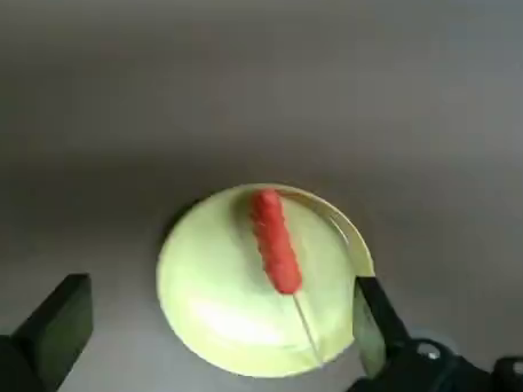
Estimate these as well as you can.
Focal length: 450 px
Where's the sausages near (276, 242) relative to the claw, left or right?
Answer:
Pretty sure it's right.
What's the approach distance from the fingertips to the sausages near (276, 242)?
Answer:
The sausages near (276, 242): 198 mm.
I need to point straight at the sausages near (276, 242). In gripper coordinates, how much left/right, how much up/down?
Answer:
Move 27 mm to the right and 58 mm down.
